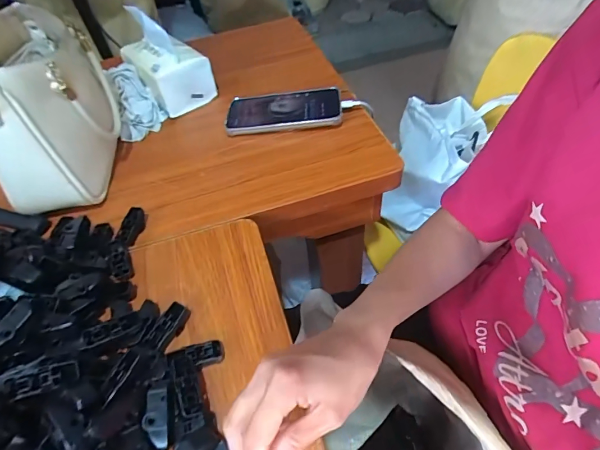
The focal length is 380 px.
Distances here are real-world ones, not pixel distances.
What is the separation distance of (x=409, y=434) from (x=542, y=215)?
0.45 m

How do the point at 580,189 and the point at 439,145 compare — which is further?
the point at 439,145

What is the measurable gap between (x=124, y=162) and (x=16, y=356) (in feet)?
0.99

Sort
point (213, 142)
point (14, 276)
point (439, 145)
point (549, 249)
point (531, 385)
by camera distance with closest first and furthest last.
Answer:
point (549, 249), point (531, 385), point (14, 276), point (213, 142), point (439, 145)

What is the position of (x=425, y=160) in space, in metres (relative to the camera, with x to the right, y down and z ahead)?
(0.208, -0.108, 0.633)

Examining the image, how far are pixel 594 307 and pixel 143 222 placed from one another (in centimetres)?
42.6

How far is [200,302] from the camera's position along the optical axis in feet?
1.25

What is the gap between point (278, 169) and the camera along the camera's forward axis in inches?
19.45

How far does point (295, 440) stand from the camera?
24.7cm

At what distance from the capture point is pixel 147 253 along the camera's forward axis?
0.43 metres

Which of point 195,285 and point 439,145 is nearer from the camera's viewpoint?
point 195,285

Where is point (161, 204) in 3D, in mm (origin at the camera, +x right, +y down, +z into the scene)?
(-173, -26, 477)

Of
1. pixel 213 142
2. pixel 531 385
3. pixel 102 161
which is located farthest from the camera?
pixel 213 142

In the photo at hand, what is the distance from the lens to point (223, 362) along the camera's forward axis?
0.34 m

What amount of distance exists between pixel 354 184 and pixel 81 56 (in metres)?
0.36

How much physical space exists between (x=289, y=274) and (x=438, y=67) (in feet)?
4.17

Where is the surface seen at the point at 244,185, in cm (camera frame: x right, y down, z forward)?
(-7.0, -5.0, 48.0)

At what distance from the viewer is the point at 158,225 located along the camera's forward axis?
0.46m

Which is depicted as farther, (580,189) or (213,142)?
(213,142)

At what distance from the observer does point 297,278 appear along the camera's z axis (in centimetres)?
84.9

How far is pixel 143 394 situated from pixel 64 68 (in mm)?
343

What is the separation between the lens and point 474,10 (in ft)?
3.30

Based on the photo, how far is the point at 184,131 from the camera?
56.5 centimetres
